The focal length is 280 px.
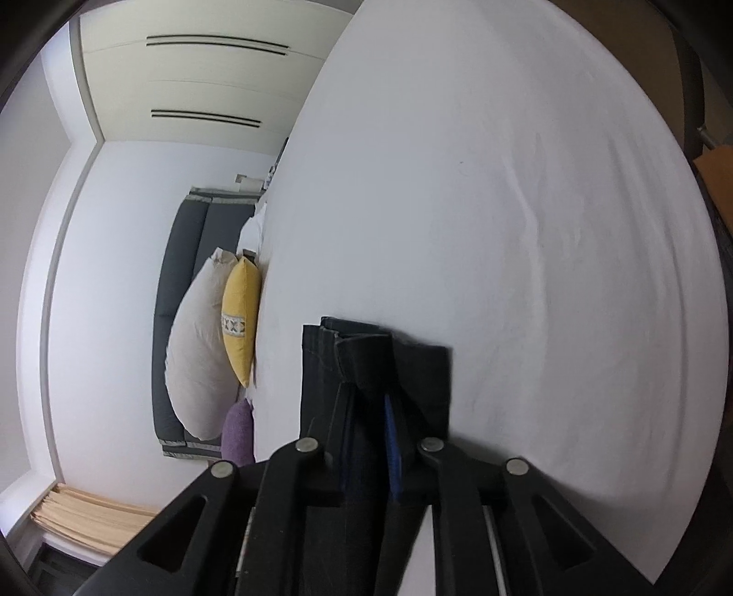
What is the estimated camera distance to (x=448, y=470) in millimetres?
66

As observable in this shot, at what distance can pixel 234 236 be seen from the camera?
1.887 metres

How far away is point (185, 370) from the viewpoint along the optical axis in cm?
121.1

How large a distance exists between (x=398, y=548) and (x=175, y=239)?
2.305m

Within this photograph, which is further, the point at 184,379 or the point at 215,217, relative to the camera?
the point at 215,217

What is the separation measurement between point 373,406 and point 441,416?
2.9 centimetres

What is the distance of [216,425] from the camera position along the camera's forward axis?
1.288 m

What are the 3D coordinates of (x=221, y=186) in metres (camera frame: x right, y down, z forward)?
(-1.220, -1.094, 1.965)

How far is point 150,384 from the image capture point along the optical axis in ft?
5.485

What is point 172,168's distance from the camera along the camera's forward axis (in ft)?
5.859

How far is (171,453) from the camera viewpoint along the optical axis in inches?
62.33

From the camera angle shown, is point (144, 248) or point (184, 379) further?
point (144, 248)

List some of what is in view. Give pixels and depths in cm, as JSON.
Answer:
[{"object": "grey headboard", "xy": [183, 256], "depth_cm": 174.8}, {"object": "white pillow", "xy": [197, 348], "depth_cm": 118.3}]

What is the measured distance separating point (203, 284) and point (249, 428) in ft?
2.253

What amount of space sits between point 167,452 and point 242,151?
2.582 m

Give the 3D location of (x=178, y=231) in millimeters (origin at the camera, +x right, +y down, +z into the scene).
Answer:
(-1444, -655, 1746)

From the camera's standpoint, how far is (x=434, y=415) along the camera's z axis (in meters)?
0.108
